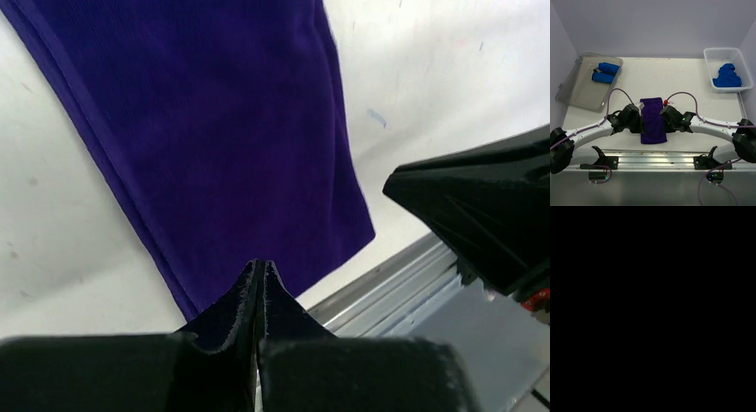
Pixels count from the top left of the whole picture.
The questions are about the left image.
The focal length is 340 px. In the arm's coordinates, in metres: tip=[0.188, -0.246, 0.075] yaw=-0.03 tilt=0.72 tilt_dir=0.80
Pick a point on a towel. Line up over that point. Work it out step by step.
Towel: pixel (216, 129)
Spot straight below the gripper: (213, 221)
Gap right in the picture ≈ 0.004 m
Gap up in the picture ≈ 0.052 m
Picture right, in the arm's axes = (cos(yaw), sin(yaw)) = (cos(-0.03), sin(-0.03)) = (1.000, -0.030)
Picture up, in the arm's axes = (-sin(yaw), cos(yaw)) = (0.030, 1.000)
Move = gap right · picture right + gap up · picture up = 0.004 · (1.000, -0.030) + 0.052 · (0.030, 1.000) = (0.006, 0.052) m
Target = tip + move = (0.188, -0.246) + (0.006, 0.052) = (0.194, -0.194) m
Distance to move = √(0.006² + 0.052²) = 0.052 m
Lined up already (within 0.02 m)? 0.052 ≥ 0.02, so no
